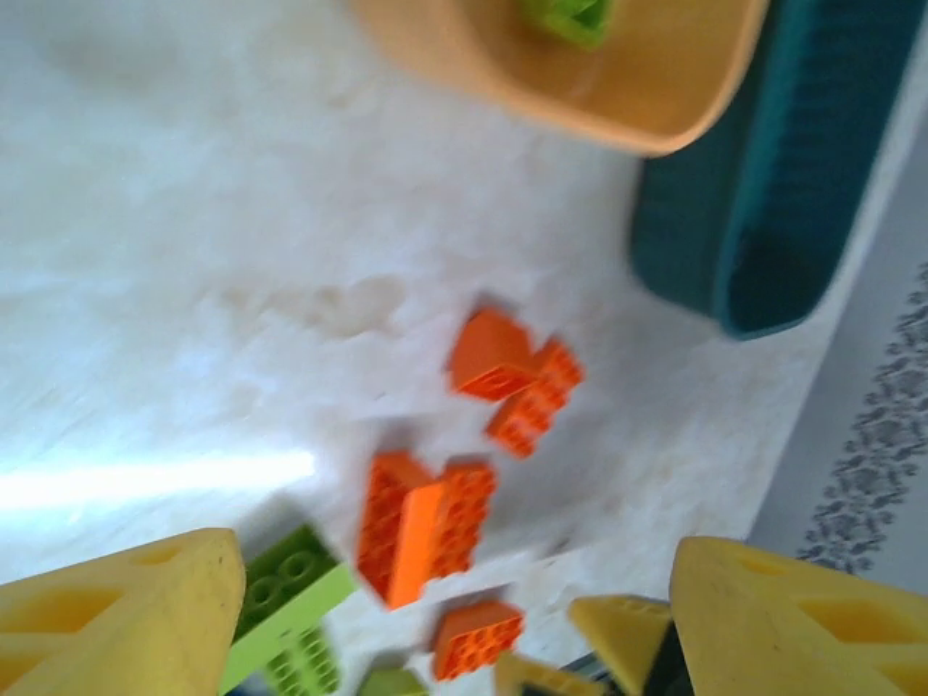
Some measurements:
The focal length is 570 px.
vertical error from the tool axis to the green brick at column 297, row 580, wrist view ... 11.1 centimeters down
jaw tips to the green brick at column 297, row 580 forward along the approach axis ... 9.6 centimeters
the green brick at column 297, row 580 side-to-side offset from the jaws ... 6.5 centimeters left
